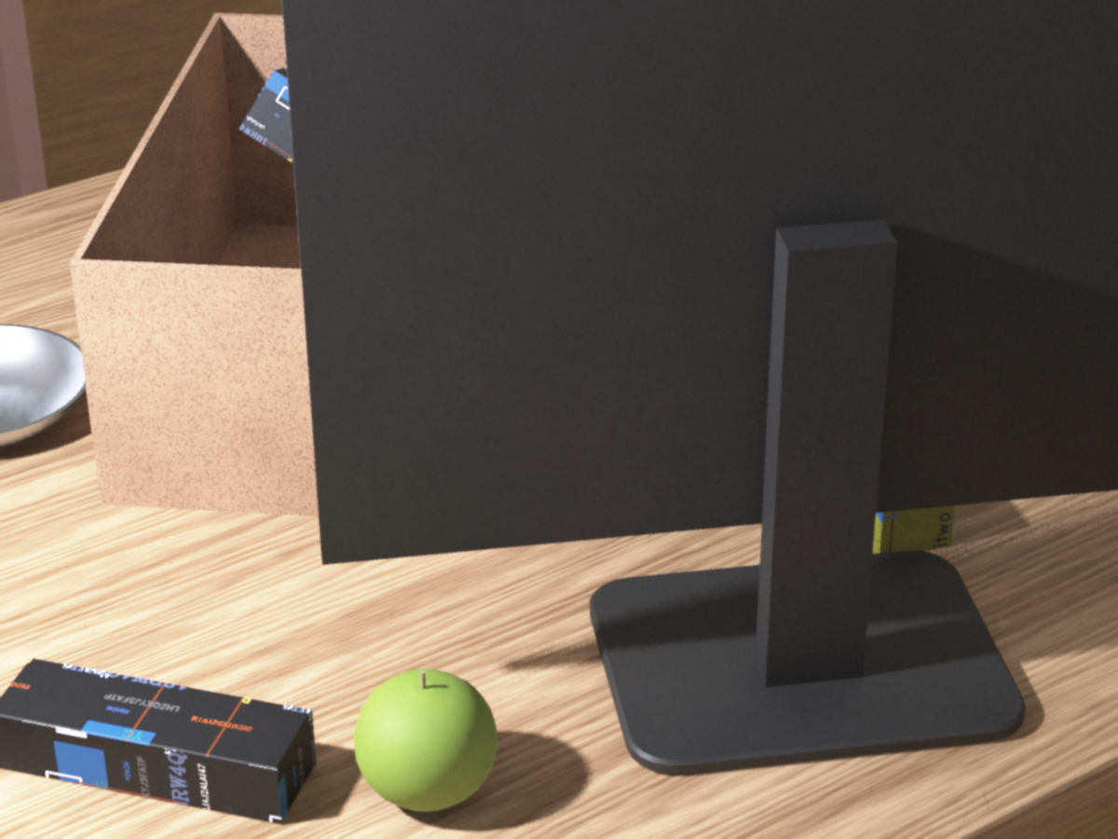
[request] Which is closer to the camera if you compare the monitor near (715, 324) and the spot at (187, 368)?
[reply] The monitor near (715, 324)
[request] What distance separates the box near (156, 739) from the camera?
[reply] 4.0 feet
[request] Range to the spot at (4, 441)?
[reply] 4.9 feet
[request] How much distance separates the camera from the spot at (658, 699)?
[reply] 4.2 feet
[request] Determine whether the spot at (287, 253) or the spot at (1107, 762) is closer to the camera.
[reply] The spot at (1107, 762)
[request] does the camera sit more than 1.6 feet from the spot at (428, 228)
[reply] Yes
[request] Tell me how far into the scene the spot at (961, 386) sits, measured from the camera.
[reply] 4.1 feet
